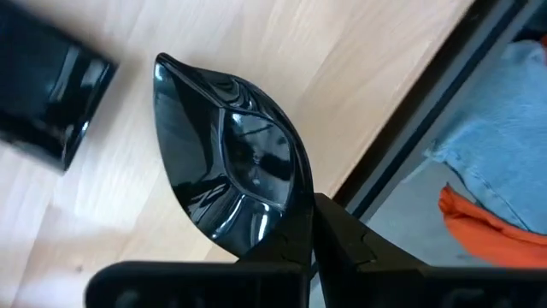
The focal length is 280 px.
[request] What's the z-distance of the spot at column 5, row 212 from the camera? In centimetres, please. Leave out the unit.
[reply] 15.6
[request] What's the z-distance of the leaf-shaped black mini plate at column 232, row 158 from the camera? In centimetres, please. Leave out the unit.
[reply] 10.7
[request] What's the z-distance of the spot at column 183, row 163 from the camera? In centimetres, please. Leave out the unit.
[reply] 11.6
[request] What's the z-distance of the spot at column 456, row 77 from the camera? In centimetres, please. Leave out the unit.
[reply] 15.2
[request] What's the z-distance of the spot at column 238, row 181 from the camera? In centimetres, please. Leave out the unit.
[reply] 10.9
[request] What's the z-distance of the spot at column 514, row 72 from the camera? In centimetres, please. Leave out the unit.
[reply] 15.3
